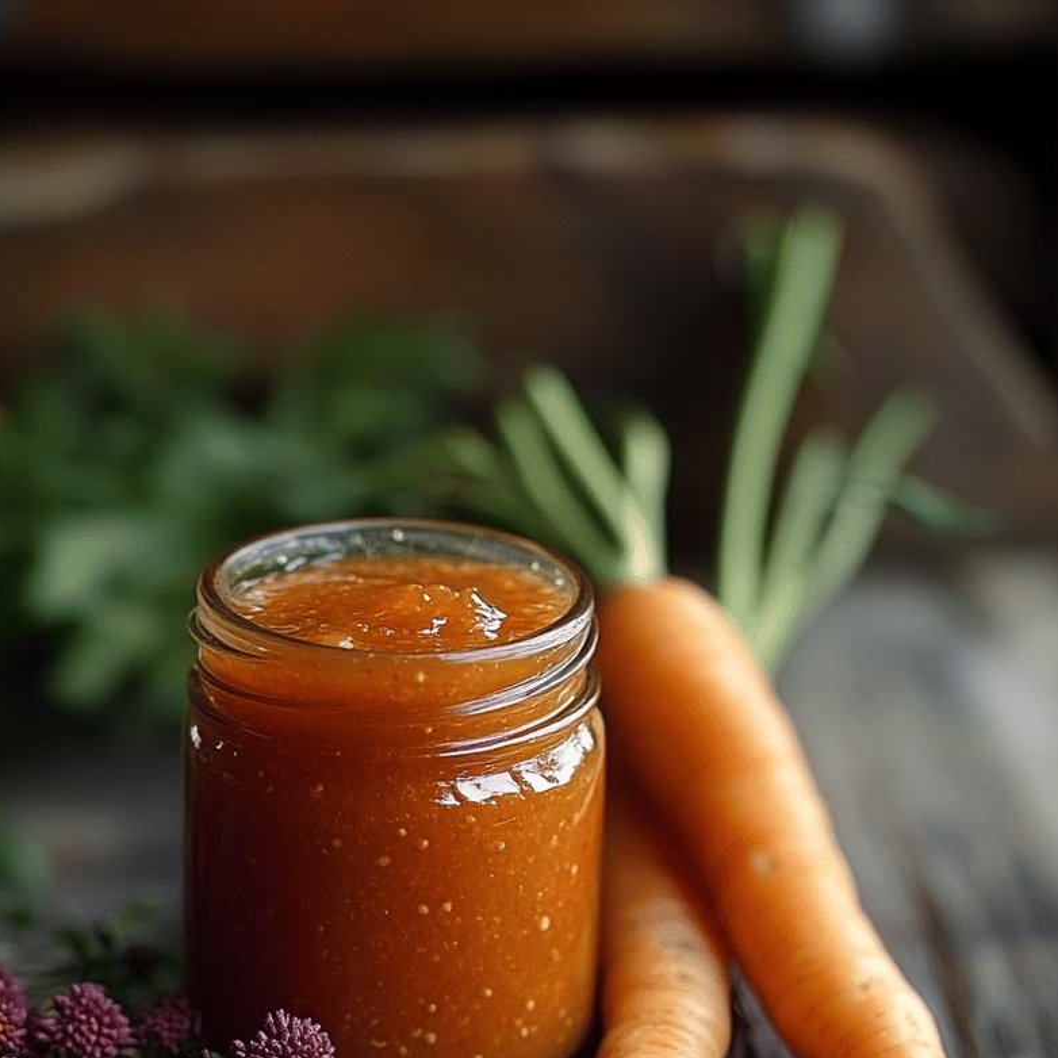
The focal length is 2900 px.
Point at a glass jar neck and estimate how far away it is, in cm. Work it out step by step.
Location: (391, 675)
Endpoints: (195, 636), (591, 650)
Size in the image = sqrt((591 - 195)**2 + (650 - 636)**2) = 396 px
Real size ~ 6.1 cm
Depth = focal length * real size / size in the image = 2900 * 6.1 / 396 = 44.7 cm
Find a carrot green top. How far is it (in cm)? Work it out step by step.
Location: (754, 510)
Endpoints: (480, 506), (928, 414)
Size in the image = sqrt((928 - 480)**2 + (506 - 414)**2) = 457 px
Real size ~ 9.5 cm
Depth = focal length * real size / size in the image = 2900 * 9.5 / 457 = 60.3 cm
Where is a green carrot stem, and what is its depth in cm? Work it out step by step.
Location: (771, 398)
Endpoints: (729, 614), (812, 207)
Size in the image = sqrt((812 - 729)**2 + (614 - 207)**2) = 415 px
Real size ~ 9.0 cm
Depth = focal length * real size / size in the image = 2900 * 9.0 / 415 = 62.9 cm
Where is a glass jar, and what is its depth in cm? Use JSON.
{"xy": [397, 823], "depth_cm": 44.1}
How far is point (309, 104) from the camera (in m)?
0.77
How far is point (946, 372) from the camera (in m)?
0.71
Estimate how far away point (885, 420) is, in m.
0.71
